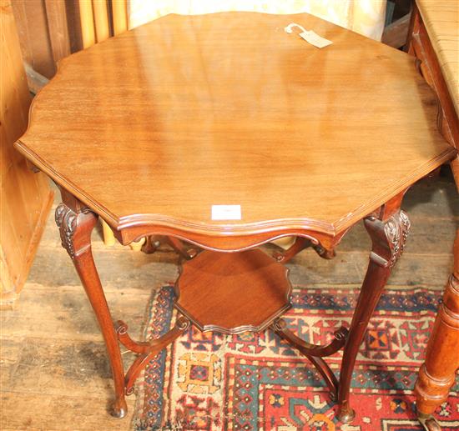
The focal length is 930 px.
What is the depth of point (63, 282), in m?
2.313
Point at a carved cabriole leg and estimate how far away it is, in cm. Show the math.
Pixel: (93, 287)
Edges: (63, 203), (124, 413)
Apparent size = sqrt((124 - 63)**2 + (413 - 203)**2) = 219 px
Real size ~ 40.3 cm
Depth = focal length * real size / apparent size = 930 * 40.3 / 219 = 171.1 cm
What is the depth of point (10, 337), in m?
2.175
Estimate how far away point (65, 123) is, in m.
1.756
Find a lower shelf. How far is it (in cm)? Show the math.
Pixel: (233, 291)
Edges: (176, 292), (290, 288)
Apparent size = sqrt((290 - 176)**2 + (292 - 288)**2) = 114 px
Real size ~ 25.4 cm
Depth = focal length * real size / apparent size = 930 * 25.4 / 114 = 207.2 cm
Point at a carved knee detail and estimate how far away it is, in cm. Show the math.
Pixel: (388, 238)
Edges: (381, 266), (398, 211)
Apparent size = sqrt((398 - 381)**2 + (266 - 211)**2) = 58 px
Real size ~ 10.3 cm
Depth = focal length * real size / apparent size = 930 * 10.3 / 58 = 165.2 cm
